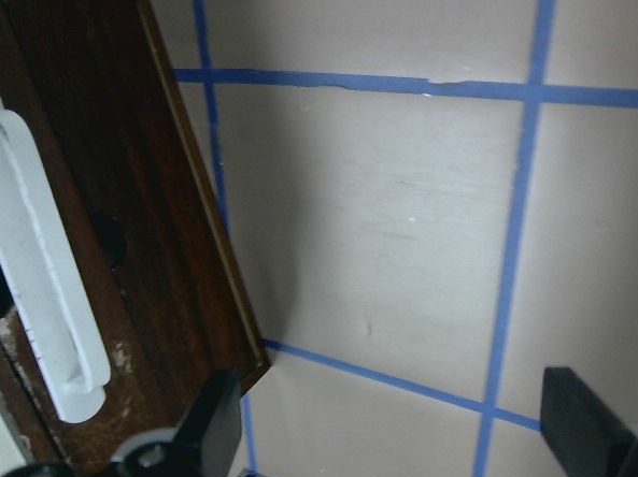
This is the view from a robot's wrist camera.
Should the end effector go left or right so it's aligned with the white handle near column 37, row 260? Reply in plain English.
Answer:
To line up with the white handle near column 37, row 260, the gripper must shift left.
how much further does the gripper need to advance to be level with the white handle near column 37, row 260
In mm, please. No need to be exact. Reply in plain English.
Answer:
The forward distance from the fingertips along the approach axis to the white handle near column 37, row 260 is 111 mm.
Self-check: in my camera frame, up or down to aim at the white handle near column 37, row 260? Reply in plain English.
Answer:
The gripper, to aim squarely at the white handle near column 37, row 260, must move in the image up.
